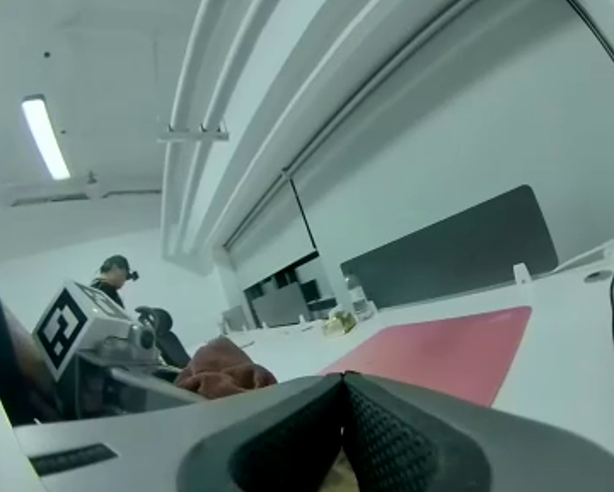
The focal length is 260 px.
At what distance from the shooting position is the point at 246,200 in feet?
7.251

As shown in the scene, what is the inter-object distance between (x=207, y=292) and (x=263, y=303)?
1.854 m

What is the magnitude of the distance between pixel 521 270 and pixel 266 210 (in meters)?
1.932

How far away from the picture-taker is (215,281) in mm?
3255

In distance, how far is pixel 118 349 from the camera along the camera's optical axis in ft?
0.616

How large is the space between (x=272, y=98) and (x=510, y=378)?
5.209ft

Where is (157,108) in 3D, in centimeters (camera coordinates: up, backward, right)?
(148.1, -249.7, -167.5)

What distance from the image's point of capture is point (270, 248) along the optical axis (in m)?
2.290

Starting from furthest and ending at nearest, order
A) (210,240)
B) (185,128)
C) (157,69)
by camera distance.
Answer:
(210,240)
(157,69)
(185,128)

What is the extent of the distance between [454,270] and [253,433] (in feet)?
2.675

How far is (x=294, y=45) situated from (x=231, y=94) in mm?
431

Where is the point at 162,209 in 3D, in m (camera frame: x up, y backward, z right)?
(0.332, -2.272, -1.339)

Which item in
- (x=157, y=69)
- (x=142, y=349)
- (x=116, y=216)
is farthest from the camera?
(x=116, y=216)

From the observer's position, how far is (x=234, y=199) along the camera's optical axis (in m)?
2.193

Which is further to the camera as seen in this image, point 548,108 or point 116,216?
point 116,216

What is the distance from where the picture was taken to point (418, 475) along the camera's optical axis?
55 millimetres

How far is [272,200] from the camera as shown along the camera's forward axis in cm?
210.5

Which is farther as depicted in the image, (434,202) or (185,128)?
(185,128)

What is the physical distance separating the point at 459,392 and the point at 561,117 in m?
0.916

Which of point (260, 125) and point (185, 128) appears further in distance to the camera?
point (260, 125)

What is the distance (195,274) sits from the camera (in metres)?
3.512

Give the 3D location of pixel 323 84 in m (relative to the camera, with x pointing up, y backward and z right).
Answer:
(0.782, -1.128, 0.061)

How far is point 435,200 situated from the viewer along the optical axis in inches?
39.44
